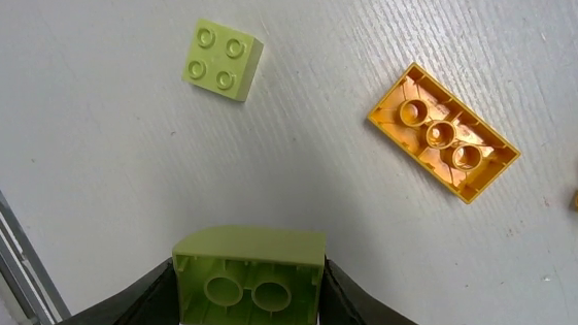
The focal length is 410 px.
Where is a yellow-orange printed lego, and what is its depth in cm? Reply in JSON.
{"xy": [425, 119], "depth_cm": 18.6}
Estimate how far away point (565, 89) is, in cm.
18.8
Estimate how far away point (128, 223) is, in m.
0.258
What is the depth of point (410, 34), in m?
0.197
